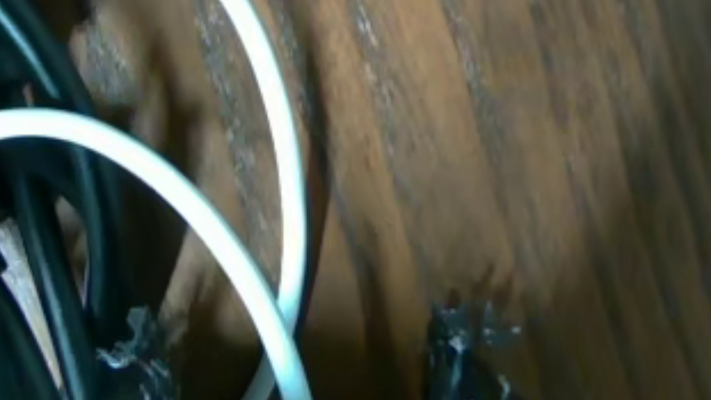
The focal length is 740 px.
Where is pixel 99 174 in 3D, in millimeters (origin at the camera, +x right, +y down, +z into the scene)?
(-32, -3, 90)

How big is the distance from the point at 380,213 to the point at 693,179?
45 mm

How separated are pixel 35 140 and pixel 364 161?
0.139 feet

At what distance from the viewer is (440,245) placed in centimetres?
10.3

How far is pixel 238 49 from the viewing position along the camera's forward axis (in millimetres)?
95

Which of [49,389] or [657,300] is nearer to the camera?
[49,389]

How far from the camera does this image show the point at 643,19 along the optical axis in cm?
10.5

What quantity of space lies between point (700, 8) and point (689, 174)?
0.023 m

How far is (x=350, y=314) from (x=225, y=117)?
1.23 inches

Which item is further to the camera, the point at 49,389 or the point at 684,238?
the point at 684,238

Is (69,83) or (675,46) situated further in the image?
(675,46)

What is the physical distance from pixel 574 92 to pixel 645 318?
1.32 inches

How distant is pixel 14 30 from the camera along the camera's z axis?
0.267 feet

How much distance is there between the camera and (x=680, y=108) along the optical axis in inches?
4.23

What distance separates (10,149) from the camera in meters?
0.087

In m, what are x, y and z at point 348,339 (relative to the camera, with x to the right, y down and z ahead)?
(-0.001, 0.019, 0.102)

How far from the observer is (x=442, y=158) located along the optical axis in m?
0.102

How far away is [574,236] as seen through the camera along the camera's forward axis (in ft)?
0.350

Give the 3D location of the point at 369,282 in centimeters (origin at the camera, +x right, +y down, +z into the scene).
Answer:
(0.2, 1.1, 10.2)

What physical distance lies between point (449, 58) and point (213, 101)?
0.032 meters

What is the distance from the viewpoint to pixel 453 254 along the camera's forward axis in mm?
104
